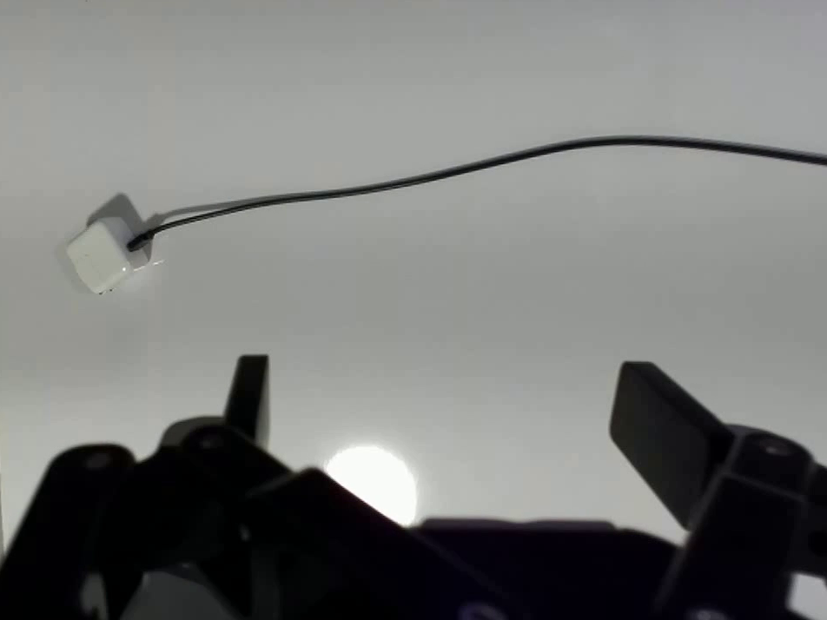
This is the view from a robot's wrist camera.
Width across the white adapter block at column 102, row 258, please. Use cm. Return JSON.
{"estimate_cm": 5.0}
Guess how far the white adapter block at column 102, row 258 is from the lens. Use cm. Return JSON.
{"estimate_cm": 46.9}
